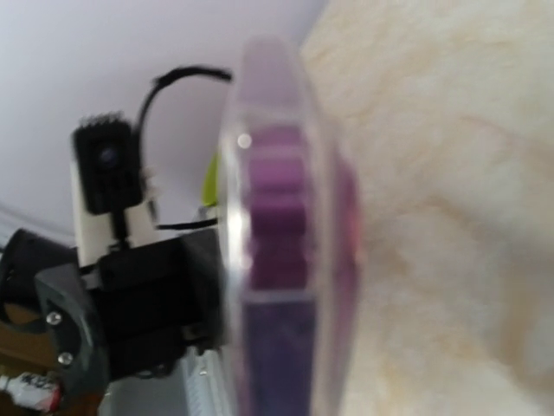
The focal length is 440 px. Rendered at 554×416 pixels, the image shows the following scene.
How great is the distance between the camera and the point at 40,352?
1447mm

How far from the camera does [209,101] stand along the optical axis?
700 mm

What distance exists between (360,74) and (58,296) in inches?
15.26

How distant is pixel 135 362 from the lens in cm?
22.4

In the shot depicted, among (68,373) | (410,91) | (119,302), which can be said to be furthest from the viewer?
(410,91)

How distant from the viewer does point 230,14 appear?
65.0cm

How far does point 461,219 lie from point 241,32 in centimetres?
51.4

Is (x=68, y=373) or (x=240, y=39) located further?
(x=240, y=39)

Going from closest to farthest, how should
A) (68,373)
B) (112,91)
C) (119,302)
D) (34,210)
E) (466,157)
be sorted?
(68,373) < (119,302) < (466,157) < (112,91) < (34,210)

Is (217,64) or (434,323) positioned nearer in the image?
(434,323)

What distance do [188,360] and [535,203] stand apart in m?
0.471

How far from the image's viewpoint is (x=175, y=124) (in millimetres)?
704

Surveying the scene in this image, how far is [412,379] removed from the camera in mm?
256

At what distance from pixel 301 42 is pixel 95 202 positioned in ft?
1.797

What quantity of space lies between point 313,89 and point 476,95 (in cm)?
28.4

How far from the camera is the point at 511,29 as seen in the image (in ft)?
0.949

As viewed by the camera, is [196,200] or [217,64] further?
[196,200]

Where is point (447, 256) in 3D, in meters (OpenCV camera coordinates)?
(0.112, 0.031, 0.271)

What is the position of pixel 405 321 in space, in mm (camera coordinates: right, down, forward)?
(88, 75, 281)

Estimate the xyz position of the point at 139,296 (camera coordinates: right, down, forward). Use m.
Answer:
(-0.074, 0.049, 0.236)

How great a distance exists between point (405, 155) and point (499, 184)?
0.102m

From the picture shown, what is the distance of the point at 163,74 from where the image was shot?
66.7 cm

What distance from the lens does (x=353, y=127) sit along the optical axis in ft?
1.430
